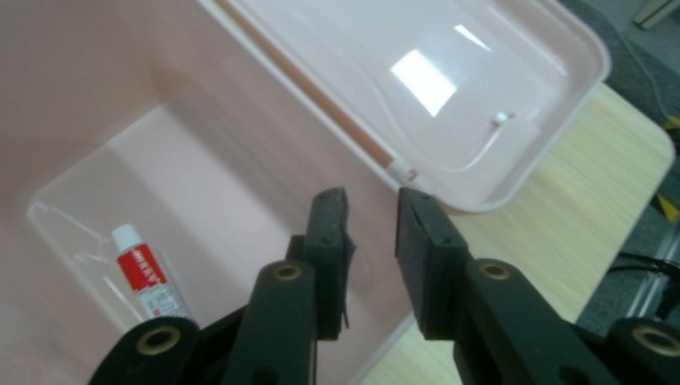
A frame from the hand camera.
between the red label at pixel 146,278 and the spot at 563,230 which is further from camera spot at 563,230
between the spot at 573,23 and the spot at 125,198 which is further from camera spot at 125,198
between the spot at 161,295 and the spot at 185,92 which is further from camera spot at 185,92
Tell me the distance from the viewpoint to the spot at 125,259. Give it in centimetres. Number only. 21.6
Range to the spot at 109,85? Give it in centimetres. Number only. 22.8
